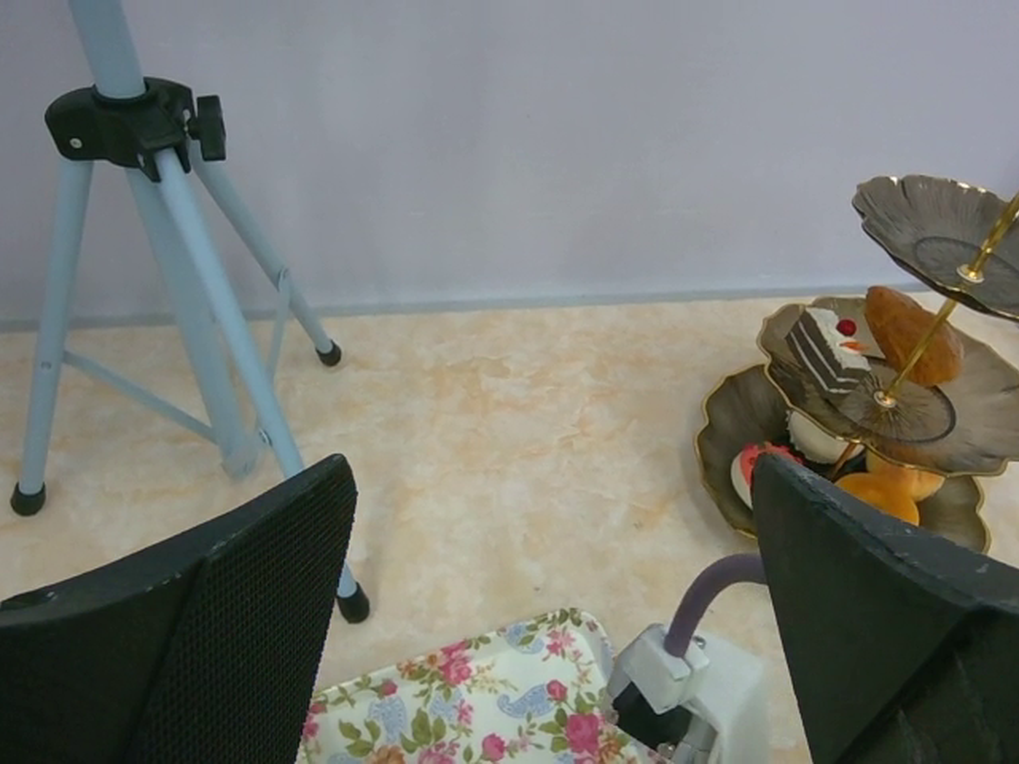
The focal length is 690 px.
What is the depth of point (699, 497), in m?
0.58
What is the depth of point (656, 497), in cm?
57.3
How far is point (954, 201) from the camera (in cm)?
47.2
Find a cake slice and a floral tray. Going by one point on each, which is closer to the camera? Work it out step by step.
Cake slice: pixel (825, 349), depth ≈ 49.6 cm
Floral tray: pixel (492, 701), depth ≈ 44.0 cm
Depths: 44.0 < 49.6
Closer: floral tray
